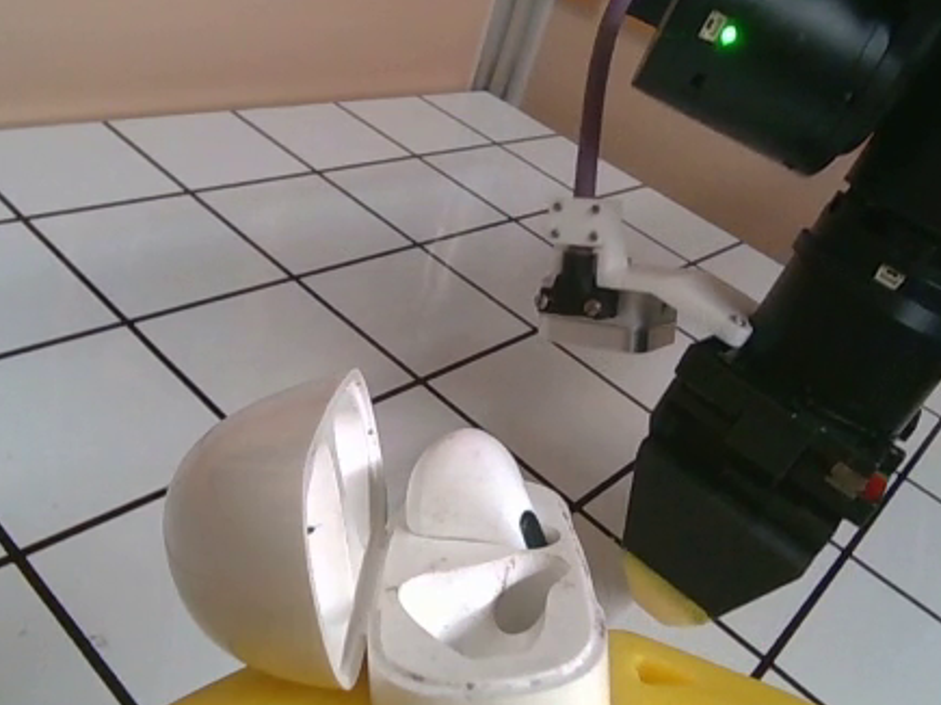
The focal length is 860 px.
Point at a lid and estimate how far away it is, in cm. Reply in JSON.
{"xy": [277, 533], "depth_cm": 6.4}
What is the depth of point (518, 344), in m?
0.48
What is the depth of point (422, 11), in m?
0.77
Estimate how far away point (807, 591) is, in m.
0.38
